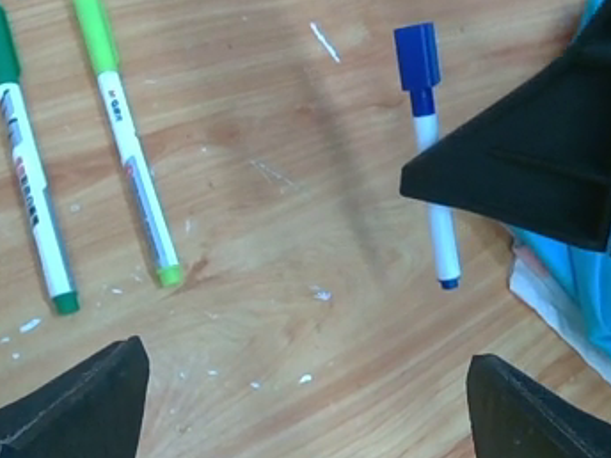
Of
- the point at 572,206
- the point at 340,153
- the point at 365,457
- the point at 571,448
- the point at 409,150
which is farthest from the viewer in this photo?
the point at 409,150

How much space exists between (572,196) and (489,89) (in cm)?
22.6

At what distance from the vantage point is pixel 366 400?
338 millimetres

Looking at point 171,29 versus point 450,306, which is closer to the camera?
point 171,29

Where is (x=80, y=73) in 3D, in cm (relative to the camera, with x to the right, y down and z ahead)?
(-10.2, -7.0, 32.0)

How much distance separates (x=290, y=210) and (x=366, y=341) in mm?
76

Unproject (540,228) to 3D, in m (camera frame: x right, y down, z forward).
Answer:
(0.082, 0.000, 0.241)

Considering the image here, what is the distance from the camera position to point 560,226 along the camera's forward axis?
23.8cm

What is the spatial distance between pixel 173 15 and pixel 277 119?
0.07 meters

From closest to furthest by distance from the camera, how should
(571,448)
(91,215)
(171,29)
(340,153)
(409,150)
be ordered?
(571,448) → (91,215) → (171,29) → (340,153) → (409,150)

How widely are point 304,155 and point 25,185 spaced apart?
140 millimetres

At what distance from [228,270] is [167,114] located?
0.263ft

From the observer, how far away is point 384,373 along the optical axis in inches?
13.66

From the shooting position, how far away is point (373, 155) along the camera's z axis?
15.17 inches

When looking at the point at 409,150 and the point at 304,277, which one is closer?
the point at 304,277

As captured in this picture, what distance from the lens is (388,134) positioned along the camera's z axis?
395mm

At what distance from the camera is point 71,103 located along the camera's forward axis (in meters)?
0.31

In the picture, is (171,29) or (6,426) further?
(171,29)

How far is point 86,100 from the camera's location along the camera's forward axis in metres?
0.32

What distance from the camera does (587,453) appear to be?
87 mm

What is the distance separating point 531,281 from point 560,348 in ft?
0.15

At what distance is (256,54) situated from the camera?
36.9cm

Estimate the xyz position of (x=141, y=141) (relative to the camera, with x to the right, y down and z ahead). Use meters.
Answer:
(-0.076, -0.040, 0.323)
